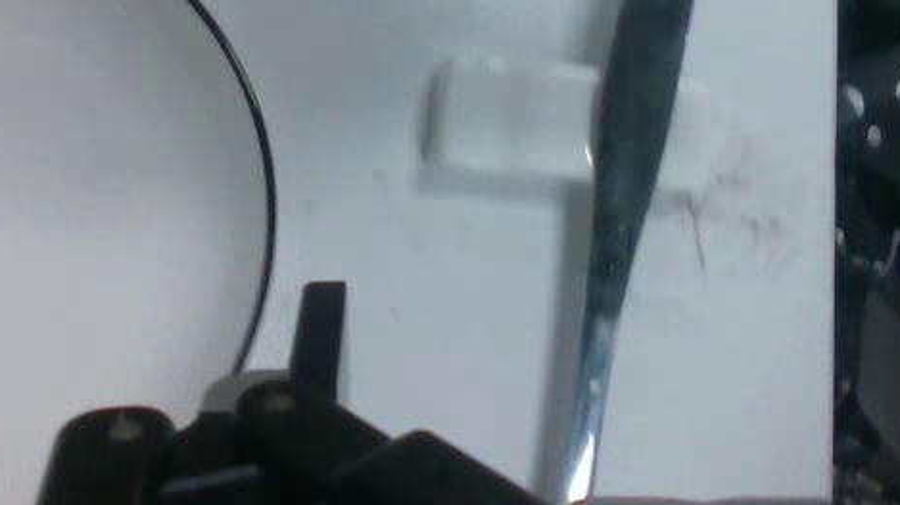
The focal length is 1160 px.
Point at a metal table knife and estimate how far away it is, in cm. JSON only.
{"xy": [653, 25], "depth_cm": 29.5}
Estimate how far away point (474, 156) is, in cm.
29.8
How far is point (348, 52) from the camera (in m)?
0.316
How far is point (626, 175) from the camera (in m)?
0.296
